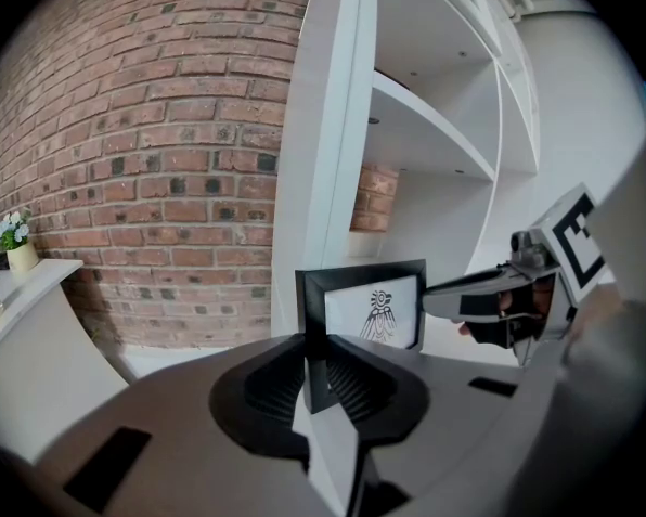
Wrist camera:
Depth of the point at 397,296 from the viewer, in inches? 5.6 inches
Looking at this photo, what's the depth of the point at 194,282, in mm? 378 millimetres
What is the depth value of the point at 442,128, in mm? 108 millimetres
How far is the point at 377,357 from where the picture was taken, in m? 0.071 metres
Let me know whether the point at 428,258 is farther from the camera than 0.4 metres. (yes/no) No
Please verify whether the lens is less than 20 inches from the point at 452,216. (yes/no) Yes
